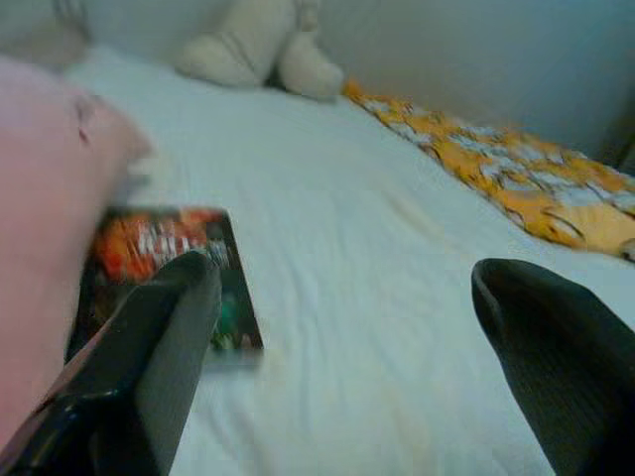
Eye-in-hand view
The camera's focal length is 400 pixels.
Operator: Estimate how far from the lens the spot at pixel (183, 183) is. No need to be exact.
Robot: Approx. 524 mm.
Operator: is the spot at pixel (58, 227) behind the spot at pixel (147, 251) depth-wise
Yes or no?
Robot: No.
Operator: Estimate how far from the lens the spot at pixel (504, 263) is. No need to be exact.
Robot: Approx. 95 mm.
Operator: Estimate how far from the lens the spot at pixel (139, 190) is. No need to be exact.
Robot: Approx. 477 mm.
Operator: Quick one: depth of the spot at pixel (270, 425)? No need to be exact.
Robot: Approx. 265 mm.
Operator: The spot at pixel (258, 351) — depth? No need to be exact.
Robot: Approx. 293 mm.
